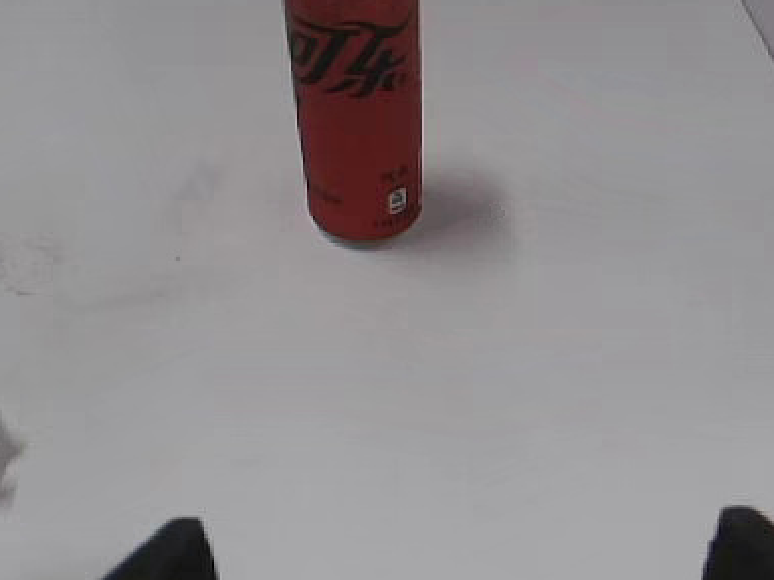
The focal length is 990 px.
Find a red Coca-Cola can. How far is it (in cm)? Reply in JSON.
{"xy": [350, 87], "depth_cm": 40.9}
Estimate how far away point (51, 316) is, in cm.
43.5
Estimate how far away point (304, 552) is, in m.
0.368
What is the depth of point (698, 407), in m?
0.420
